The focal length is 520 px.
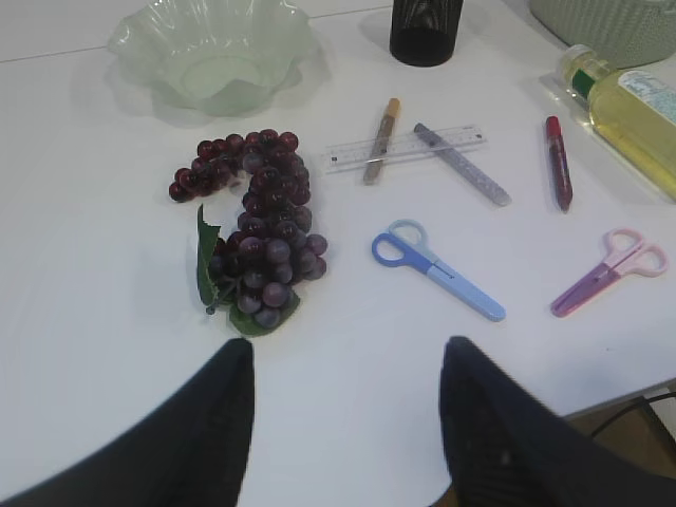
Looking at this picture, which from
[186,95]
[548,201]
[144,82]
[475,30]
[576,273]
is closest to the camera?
[576,273]

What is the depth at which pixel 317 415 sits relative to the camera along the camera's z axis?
1.179 feet

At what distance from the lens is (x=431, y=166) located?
51.8 centimetres

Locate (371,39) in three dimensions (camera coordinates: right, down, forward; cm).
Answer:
(4.2, -25.1, 66.7)

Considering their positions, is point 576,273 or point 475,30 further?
point 475,30

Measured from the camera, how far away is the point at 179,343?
15.53 inches

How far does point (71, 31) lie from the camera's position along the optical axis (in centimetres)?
67.7

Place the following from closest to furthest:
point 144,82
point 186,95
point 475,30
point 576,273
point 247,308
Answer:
point 247,308 < point 576,273 < point 186,95 < point 144,82 < point 475,30

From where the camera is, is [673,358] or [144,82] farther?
[144,82]

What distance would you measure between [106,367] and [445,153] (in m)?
0.356

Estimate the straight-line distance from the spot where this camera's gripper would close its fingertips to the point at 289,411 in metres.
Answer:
0.259

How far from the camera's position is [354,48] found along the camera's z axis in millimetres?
654

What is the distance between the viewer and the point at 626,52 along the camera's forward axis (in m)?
0.605

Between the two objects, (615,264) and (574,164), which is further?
(574,164)

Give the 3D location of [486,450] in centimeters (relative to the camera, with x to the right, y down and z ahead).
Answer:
(2.5, 3.7, 8.9)

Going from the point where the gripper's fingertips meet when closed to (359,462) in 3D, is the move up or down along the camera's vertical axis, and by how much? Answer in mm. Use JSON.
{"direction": "down", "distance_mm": 115}

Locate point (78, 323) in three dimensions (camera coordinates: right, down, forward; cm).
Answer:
(-20.1, 6.8, 40.6)

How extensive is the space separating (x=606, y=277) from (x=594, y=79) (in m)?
0.230

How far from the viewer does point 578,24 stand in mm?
628

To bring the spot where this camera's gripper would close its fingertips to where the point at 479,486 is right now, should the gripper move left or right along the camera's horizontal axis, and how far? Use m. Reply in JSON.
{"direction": "right", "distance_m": 0.023}

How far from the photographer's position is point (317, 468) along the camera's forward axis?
1.108 ft

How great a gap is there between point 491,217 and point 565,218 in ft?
0.218

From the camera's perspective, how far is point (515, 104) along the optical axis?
0.584 metres

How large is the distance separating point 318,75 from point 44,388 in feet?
1.405

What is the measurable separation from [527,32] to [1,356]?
0.674 meters

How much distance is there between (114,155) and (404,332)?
34.1cm

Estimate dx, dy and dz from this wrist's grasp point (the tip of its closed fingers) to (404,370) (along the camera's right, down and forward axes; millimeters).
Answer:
(46, 66, 260)
